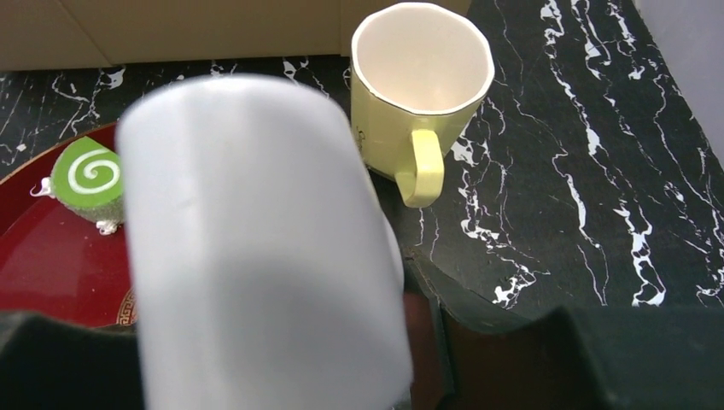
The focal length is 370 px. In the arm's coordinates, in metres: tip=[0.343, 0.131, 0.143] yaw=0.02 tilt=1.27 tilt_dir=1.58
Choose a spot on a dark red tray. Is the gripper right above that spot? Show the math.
Dark red tray: pixel (64, 264)
Going straight down, the gripper lands at: (343, 252)
Offset right in the image ≈ -0.202 m
Offset up in the image ≈ 0.027 m, ignoring height (the point only appears below the landing spot because of the viewpoint)
Image right, in the arm's axes = (cos(yaw), sin(yaw)) = (cos(0.02), sin(0.02)) = (1.000, 0.020)
Image up, in the arm's axes = (-sin(yaw), cos(yaw)) = (-0.020, 1.000)
Move = offset right × image right + offset up × image up = -0.202 × (1.000, 0.020) + 0.027 × (-0.020, 1.000) = (-0.203, 0.023) m
Target = tip + move = (0.343, 0.131) + (-0.203, 0.023) = (0.140, 0.154) m
Distance to move = √((-0.203)² + 0.023²) = 0.204 m
Lined up (within 0.02 m)? 0.204 ≥ 0.02, so no
